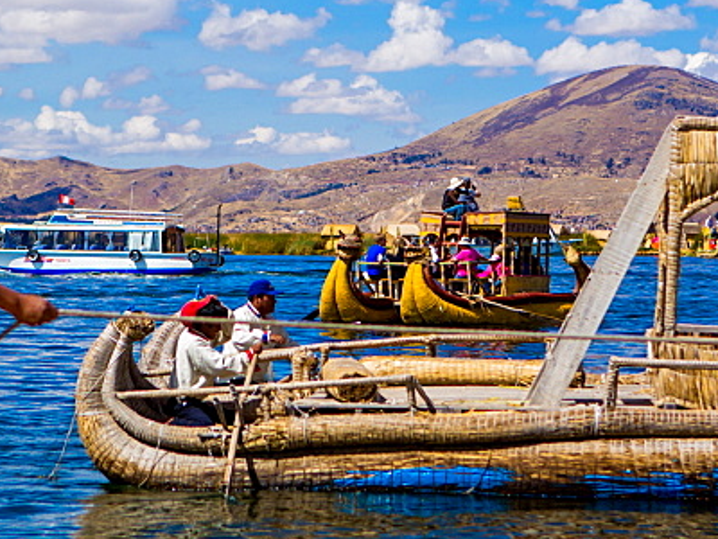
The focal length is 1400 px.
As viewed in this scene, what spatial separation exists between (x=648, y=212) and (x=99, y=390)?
5.68 metres

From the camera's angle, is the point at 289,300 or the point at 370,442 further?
the point at 289,300

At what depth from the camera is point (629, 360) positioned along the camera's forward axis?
1292 centimetres

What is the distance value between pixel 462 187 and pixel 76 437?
86.8 ft

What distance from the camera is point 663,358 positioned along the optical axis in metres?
14.1

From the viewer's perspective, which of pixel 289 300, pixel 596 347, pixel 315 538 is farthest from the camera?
pixel 289 300

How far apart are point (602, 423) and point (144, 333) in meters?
4.75

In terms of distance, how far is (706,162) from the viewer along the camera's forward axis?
13625 mm

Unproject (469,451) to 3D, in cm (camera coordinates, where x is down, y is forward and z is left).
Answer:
(175, 1359, -106)

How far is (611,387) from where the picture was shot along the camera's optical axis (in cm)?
1341

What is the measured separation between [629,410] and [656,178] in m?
2.29

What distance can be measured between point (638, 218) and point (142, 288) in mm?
62842

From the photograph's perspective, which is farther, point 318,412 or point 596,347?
point 596,347

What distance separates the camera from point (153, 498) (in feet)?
46.2

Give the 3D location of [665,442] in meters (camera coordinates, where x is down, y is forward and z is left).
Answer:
(1.63, 13.37, -2.89)

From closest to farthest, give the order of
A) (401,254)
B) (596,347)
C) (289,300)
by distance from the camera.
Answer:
(596,347), (401,254), (289,300)

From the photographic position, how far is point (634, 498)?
537 inches

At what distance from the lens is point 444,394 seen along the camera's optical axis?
56.2 feet

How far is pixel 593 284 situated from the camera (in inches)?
552

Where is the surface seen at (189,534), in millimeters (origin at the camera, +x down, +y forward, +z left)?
(2398, 12742, 1540)

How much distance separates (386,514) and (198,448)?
6.35 feet

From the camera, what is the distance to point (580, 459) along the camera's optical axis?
13.4 meters

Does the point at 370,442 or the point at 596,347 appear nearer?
the point at 370,442
